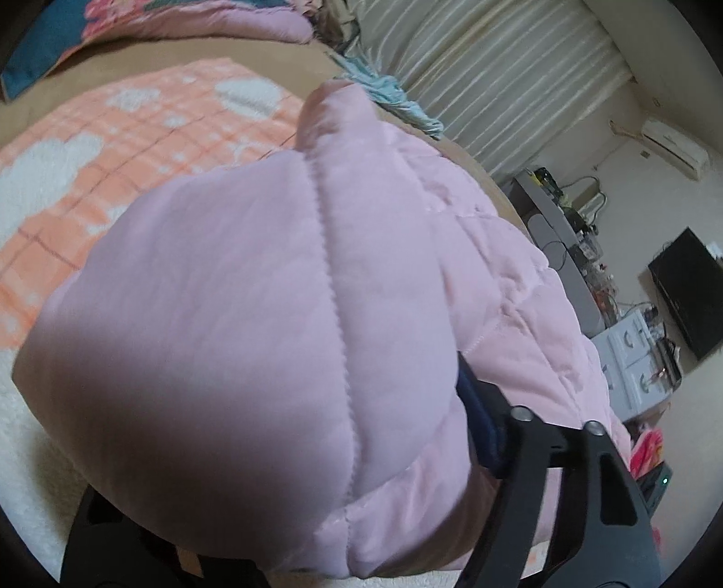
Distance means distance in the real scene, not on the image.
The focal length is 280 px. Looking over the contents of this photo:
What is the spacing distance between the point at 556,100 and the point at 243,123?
112.49 inches

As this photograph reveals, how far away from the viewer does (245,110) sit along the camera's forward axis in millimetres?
259

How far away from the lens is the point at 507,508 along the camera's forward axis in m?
0.040

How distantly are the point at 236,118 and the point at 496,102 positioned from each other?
255.9 centimetres

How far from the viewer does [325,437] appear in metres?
0.053

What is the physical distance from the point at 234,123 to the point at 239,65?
0.769 feet

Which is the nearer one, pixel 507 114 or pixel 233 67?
pixel 233 67

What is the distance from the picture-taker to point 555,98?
63.80 inches

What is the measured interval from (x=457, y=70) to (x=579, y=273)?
187.5 centimetres

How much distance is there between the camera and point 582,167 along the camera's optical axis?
204.6 cm

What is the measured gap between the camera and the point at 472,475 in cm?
6.7

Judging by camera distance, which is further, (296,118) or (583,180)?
(583,180)

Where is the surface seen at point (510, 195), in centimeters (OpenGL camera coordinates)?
(154.7, 100.9, -248.3)

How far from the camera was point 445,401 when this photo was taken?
0.070 meters

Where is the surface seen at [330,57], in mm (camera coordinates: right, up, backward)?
(-134, 1016, -881)

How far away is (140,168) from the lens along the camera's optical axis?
14.5 cm

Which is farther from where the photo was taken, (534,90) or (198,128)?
(534,90)
